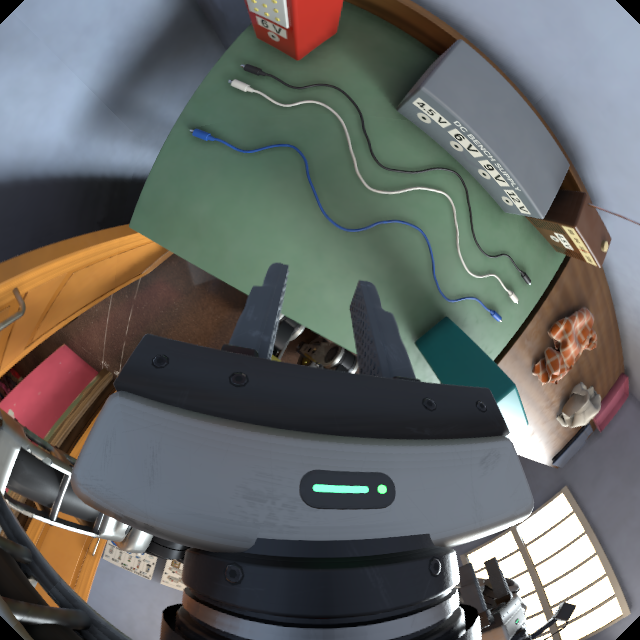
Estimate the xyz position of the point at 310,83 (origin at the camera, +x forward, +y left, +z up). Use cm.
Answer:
(27.3, 1.4, 34.4)

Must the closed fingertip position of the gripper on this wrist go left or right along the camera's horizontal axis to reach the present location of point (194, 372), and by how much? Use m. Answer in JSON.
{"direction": "left", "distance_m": 0.030}

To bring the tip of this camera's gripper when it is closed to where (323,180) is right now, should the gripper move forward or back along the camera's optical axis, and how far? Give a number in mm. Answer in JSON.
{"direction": "forward", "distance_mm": 189}

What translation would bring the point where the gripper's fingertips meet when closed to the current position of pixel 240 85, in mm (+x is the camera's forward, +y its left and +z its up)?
(107, 115, 317)

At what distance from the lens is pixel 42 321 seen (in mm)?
370

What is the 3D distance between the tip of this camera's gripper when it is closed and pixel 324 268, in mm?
253

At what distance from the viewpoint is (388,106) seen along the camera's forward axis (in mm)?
291

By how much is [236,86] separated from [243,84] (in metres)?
0.011

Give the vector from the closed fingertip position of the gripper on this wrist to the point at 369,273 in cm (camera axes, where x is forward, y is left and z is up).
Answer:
(25.2, -7.7, 5.4)

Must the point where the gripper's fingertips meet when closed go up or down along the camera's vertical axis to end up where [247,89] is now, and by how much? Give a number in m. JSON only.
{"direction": "up", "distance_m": 0.312}

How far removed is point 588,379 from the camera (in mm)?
582

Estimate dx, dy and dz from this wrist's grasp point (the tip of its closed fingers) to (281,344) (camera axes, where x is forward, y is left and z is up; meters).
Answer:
(0.607, 0.113, -0.091)

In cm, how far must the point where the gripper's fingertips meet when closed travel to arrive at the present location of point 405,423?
10.5

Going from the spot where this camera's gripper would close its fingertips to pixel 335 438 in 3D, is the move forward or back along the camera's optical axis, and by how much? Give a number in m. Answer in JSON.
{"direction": "back", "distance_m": 0.099}

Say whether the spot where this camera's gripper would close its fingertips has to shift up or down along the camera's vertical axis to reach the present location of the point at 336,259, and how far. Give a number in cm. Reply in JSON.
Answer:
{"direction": "up", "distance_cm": 7.3}

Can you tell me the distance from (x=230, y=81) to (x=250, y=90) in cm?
3.8

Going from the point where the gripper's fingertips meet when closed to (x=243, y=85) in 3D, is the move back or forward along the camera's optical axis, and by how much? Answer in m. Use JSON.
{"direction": "forward", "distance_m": 0.107}

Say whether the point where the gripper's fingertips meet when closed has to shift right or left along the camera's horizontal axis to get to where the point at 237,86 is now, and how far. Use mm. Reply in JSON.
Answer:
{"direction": "left", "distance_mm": 120}

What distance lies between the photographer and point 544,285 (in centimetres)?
42.2
